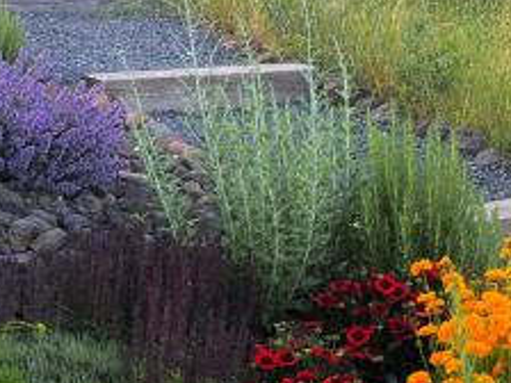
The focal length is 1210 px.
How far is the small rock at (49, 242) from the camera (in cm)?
326.4
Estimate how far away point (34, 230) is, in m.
3.264
